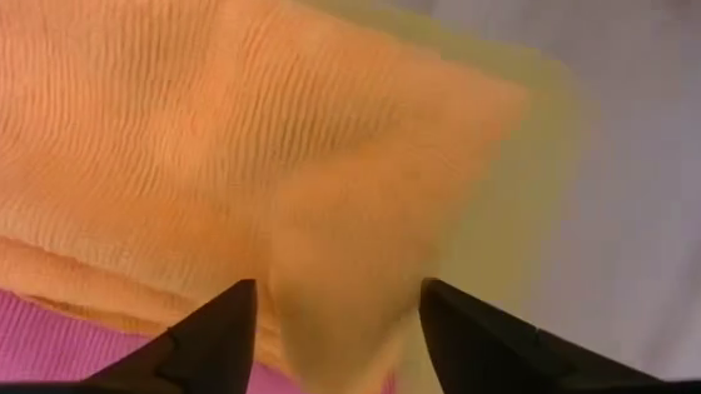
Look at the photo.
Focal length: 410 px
What do the fingertips have to move, sideways, up/down and forward/back, to reach the folded orange towel at (188, 163) (centimetres)? Use signs: + is right and up and forward.
-4.8, 3.1, 3.4
tool tip to the pink towel at (13, 350), distance please
Report lengths in centimetres.
11.5
